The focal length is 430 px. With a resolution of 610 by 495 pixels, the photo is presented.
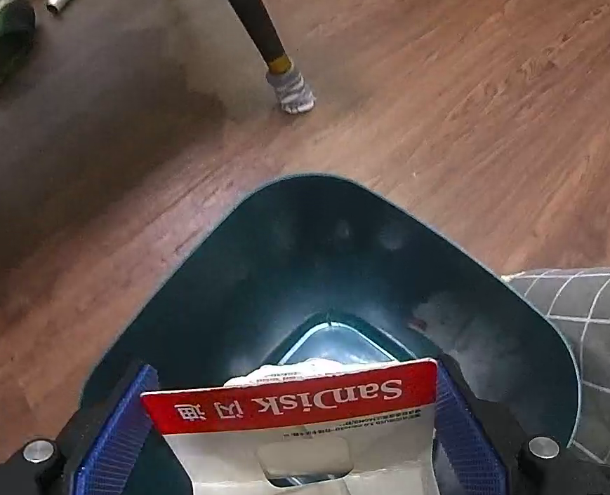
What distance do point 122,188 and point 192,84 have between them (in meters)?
0.21

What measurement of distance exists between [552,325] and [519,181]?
40.7cm

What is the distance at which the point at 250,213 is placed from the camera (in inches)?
9.60

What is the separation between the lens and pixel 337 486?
11.6 cm

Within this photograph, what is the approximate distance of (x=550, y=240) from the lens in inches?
19.71

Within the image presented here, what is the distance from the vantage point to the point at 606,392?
0.516ft

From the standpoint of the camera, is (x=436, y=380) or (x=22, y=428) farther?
(x=22, y=428)

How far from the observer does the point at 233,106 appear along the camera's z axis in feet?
2.09

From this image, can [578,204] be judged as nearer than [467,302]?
No

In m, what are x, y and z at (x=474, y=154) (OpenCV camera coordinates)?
(0.236, -0.129, 0.558)

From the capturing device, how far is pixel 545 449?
0.225ft

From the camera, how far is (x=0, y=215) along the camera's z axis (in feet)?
2.06

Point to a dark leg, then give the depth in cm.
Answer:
(250, 6), 44.5 cm

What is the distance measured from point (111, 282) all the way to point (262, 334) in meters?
0.26

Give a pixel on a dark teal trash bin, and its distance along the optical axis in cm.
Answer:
[348,259], 33.4 cm

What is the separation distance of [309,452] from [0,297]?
0.68m

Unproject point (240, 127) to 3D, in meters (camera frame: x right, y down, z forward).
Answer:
(-0.095, -0.178, 0.618)

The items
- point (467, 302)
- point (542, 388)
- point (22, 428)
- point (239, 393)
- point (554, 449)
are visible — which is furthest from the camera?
point (22, 428)

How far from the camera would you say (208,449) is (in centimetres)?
11.0
